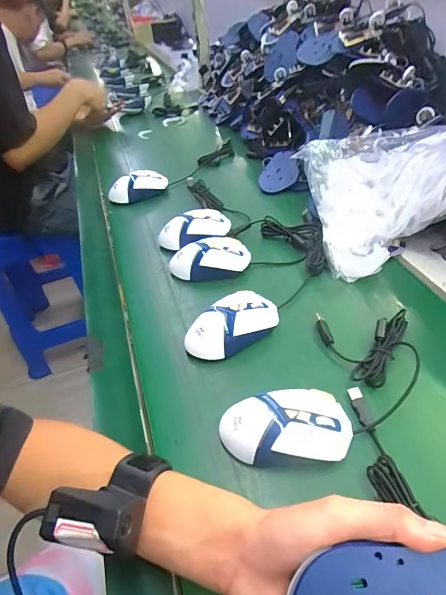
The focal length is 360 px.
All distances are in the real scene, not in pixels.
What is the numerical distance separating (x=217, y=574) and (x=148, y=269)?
0.442 metres

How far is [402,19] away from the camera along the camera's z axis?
79.5cm

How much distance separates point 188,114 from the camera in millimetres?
1299

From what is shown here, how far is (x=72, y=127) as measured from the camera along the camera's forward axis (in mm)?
1203

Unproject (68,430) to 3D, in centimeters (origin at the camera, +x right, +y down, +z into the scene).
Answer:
(-13.9, 12.0, 32.7)

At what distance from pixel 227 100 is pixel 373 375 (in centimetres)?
106.7

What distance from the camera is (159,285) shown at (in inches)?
22.14

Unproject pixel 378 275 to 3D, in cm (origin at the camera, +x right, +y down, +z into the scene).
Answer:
(23.4, -3.3, 54.3)

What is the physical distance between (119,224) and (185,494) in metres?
0.607

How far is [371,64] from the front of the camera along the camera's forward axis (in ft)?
2.313

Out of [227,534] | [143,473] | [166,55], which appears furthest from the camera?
[166,55]

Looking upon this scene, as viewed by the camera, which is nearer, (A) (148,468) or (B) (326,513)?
(B) (326,513)

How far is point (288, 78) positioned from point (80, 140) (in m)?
0.698

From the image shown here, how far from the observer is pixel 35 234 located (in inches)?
44.63

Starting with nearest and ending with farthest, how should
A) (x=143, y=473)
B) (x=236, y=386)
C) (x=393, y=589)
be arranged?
(x=393, y=589) < (x=143, y=473) < (x=236, y=386)

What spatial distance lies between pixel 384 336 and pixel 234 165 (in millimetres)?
615

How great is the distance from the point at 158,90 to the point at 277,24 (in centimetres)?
67.4

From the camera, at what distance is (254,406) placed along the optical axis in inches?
13.78

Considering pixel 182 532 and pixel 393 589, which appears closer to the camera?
pixel 393 589

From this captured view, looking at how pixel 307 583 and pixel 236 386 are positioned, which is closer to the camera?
pixel 307 583

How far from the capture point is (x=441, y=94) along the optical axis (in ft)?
2.382

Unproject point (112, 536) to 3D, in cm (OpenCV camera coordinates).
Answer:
(-6.7, 14.5, 22.0)

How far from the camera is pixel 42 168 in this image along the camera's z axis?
1.048 meters
